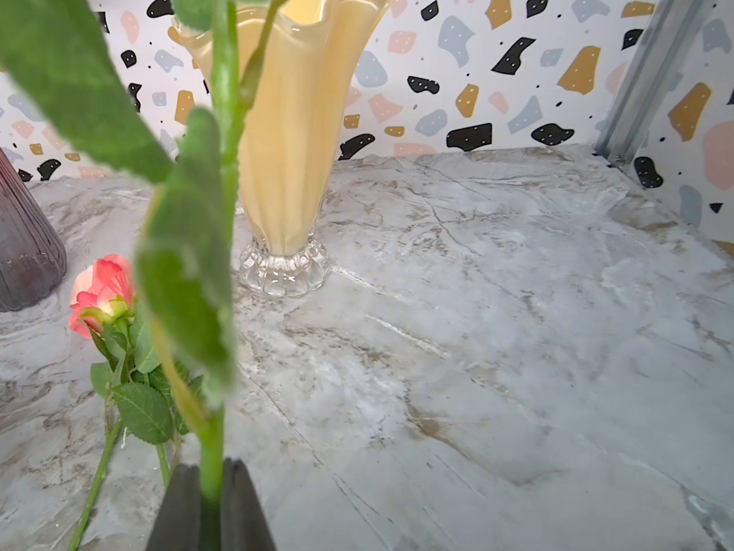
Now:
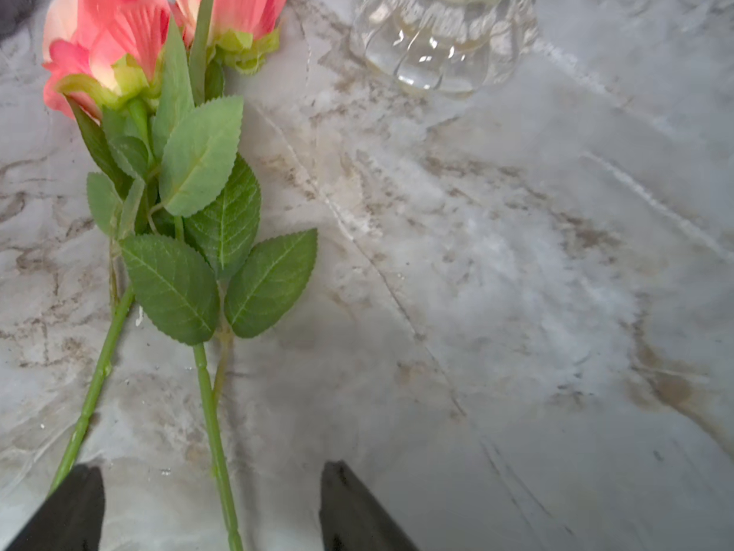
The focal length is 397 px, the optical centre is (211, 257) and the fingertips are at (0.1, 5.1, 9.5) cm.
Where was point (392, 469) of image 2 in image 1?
[283, 505]
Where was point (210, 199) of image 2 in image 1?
[163, 360]
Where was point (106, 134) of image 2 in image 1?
[104, 338]
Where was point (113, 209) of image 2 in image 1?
[107, 378]
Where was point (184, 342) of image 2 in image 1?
[150, 442]
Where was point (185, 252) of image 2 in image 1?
[150, 391]
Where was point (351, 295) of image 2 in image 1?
[250, 407]
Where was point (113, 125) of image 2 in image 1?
[109, 332]
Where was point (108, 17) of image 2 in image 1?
[107, 279]
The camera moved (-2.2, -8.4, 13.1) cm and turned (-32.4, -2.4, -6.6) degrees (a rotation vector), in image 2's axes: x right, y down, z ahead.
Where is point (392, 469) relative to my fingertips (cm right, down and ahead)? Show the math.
Same point in image 1: (283, 505)
Lens distortion: small
Corrected for the turn = (283, 505) rotated by (32.4, 2.4, 6.6) degrees = (275, 261)
Parallax in y = 261 − 469 = -208 px
Pixels from centre = 261 − 257 = 4 px
Depth = (focal length × move down − pixels from centre × move ahead) / parallax = (397 × (-8.4) − 4 × 13.1) / (-208) = (-3334.8 − 52.4) / (-208) = -3387.2 / (-208) = 16.3 cm
Right of the camera ≈ 7.4 cm
Down from the camera ≈ 8.2 cm
From the fingertips = (right, down, depth) − fingertips = (7.4, 8.2, 16.3) − (0.1, 5.1, 9.5) = (7.3, 3.1, 6.8) cm
Would the fingertips close on that exact spot? no
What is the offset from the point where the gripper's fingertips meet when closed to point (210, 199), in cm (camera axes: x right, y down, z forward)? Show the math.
Same point in image 1: (163, 360)
Lens distortion: small, but non-square pixels can throw off triangulation
Depth by eye ≈ 16.7 cm
Right of the camera = (x − centre x) × depth / focal length = (210 − 211) × 16.7 / 397 = 0.0 cm
Down from the camera = (y − centre y) × depth / focal length = (199 − 257) × 16.7 / 397 = -2.4 cm
From the fingertips = (right, down, depth) − fingertips = (0.0, -2.4, 16.7) − (0.1, 5.1, 9.5) = (-0.1, -7.5, 7.2) cm
Would the fingertips close on that exact spot? no
